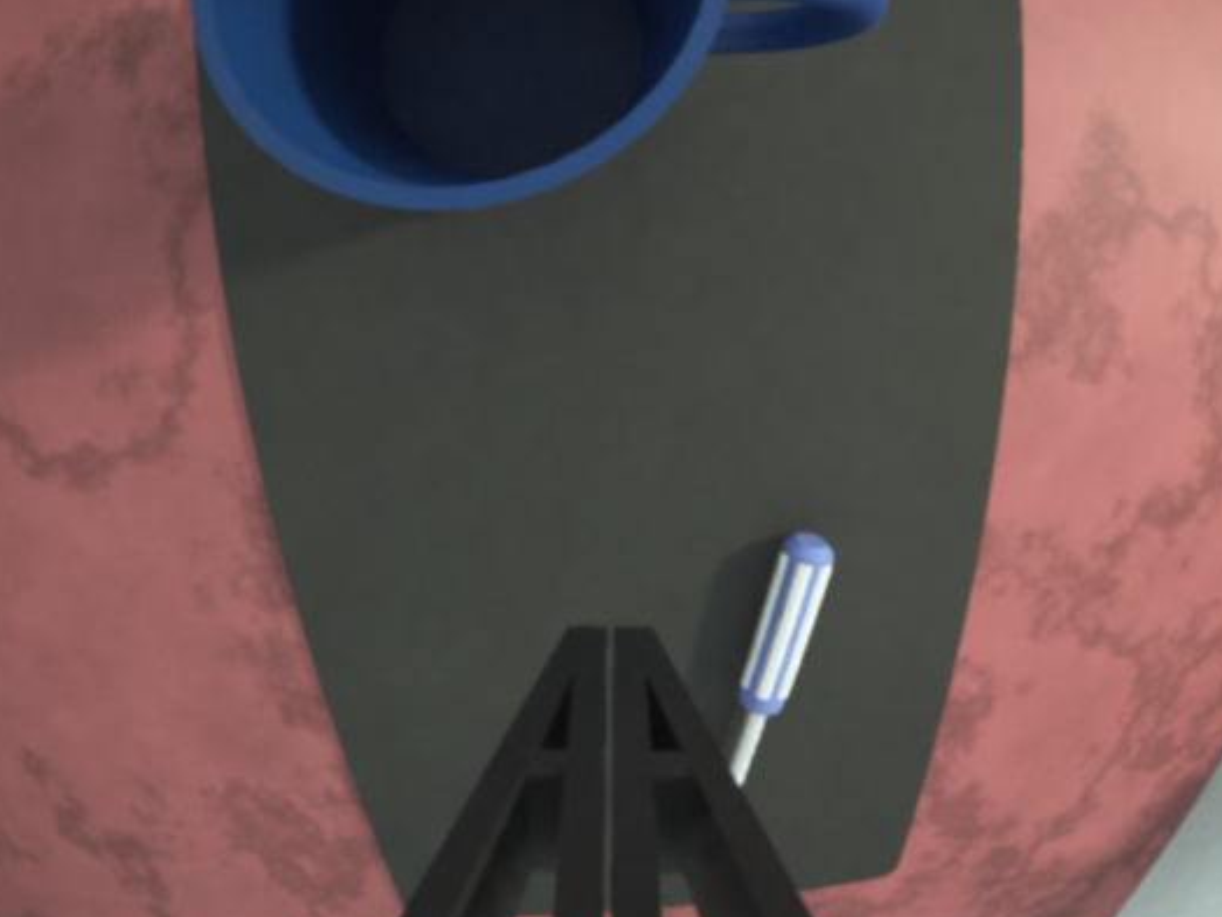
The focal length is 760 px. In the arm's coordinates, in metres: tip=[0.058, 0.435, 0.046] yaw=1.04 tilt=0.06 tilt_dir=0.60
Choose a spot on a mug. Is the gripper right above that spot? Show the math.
Mug: pixel (483, 68)
Where the gripper would land: (586, 372)
Offset right in the image ~ -0.027 m
Offset up in the image ~ 0.083 m
Image right, in the arm's axes = (cos(yaw), sin(yaw)) = (cos(1.04), sin(1.04)) = (0.506, 0.862)
Image up, in the arm's axes = (-sin(yaw), cos(yaw)) = (-0.862, 0.506)
Move = offset right * image right + offset up * image up = -0.027 * (0.506, 0.862) + 0.083 * (-0.862, 0.506) = (-0.085, 0.019) m
Goal = tip + move = (0.058, 0.435) + (-0.085, 0.019) = (-0.027, 0.454) m
Distance to move = sqrt((-0.085)**2 + 0.019**2) = 0.087 m
Lined up (within 0.02 m)? 0.087 >= 0.02, so no
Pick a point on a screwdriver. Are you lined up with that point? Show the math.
Screwdriver: pixel (780, 638)
Where the gripper would land: (586, 372)
Offset right in the image ~ 0.059 m
Offset up in the image ~ -0.079 m
Image right, in the arm's axes = (cos(yaw), sin(yaw)) = (cos(1.04), sin(1.04)) = (0.506, 0.862)
Image up, in the arm's axes = (-sin(yaw), cos(yaw)) = (-0.862, 0.506)
Move = offset right * image right + offset up * image up = 0.059 * (0.506, 0.862) + (-0.079) * (-0.862, 0.506) = (0.098, 0.011) m
Goal = tip + move = (0.058, 0.435) + (0.098, 0.011) = (0.156, 0.446) m
Distance to move = sqrt(0.098**2 + 0.011**2) = 0.099 m
Lined up (within 0.02 m)? 0.099 >= 0.02, so no
